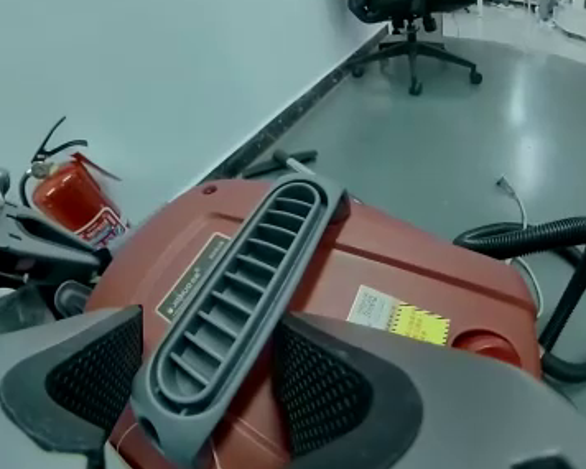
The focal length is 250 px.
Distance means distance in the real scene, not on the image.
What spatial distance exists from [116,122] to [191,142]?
243 millimetres

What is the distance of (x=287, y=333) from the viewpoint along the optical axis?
10.4 cm

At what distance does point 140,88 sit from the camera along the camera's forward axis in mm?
452

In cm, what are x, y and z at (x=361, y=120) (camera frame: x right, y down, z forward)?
(30.2, -45.1, 99.6)

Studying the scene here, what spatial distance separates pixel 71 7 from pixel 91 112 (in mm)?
245

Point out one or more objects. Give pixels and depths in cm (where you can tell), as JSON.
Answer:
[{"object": "grey ribbed handle", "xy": [237, 269], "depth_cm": 10.6}, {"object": "black hose", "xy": [568, 234]}]

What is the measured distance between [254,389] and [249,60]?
34.77 inches

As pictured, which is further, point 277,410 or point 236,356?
point 277,410

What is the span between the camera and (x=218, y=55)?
596 millimetres

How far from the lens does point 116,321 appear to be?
0.08m

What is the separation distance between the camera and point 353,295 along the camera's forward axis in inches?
5.00

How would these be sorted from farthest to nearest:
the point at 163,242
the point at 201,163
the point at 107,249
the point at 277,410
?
the point at 201,163
the point at 107,249
the point at 163,242
the point at 277,410

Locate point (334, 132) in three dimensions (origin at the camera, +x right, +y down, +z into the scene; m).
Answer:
(0.181, -0.394, 0.967)

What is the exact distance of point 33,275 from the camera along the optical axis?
0.421 feet

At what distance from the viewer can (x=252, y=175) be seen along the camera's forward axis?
32.98 inches

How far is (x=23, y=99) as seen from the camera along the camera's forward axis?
0.803 feet

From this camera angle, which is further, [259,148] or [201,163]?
[259,148]

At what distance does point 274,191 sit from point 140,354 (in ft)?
0.33
